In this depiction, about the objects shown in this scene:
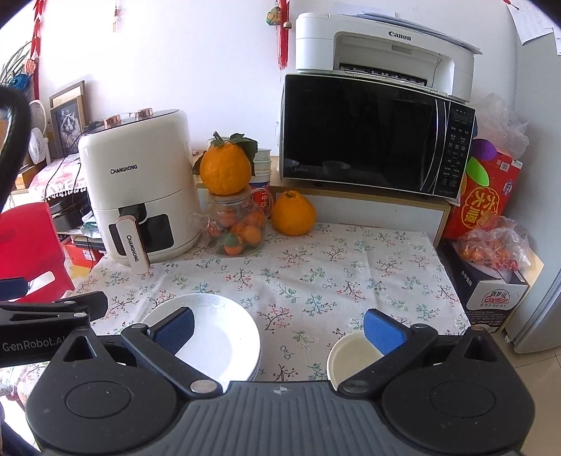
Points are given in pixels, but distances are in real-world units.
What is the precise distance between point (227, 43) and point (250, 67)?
0.126 m

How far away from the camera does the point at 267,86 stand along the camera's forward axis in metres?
0.724

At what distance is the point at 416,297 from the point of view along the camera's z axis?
0.436m

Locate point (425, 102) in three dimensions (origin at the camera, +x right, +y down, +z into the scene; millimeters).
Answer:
(309, -313, 433)

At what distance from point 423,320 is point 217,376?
33.8 centimetres

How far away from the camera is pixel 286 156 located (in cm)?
54.9

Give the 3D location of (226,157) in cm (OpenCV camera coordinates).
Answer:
(-9.6, -15.6, 42.5)

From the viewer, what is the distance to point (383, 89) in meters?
0.437

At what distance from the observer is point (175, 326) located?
0.351ft

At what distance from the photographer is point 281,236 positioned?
23.18 inches

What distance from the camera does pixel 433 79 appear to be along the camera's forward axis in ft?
1.492

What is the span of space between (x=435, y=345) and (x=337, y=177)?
531 millimetres

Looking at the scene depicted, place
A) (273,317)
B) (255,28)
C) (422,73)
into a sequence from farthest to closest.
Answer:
(255,28)
(422,73)
(273,317)

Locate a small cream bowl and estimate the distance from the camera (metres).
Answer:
(351,361), 0.298 metres

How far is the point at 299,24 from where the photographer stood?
0.384m

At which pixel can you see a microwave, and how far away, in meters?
(375, 137), 0.503 meters

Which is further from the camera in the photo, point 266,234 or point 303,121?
point 266,234

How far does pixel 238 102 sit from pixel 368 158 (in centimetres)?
49.9
